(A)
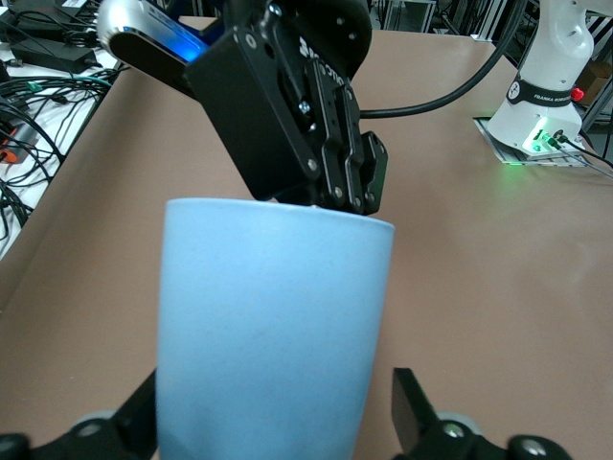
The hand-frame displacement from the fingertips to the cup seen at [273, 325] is 0.00 m left, 0.04 m up and 0.05 m back.
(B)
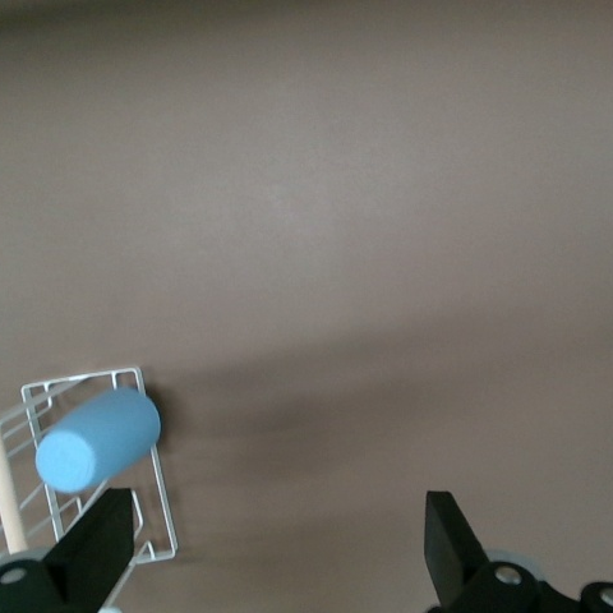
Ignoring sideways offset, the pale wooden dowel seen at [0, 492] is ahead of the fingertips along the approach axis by 0.24 m.
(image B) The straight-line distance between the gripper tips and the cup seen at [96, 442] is 0.33 m.
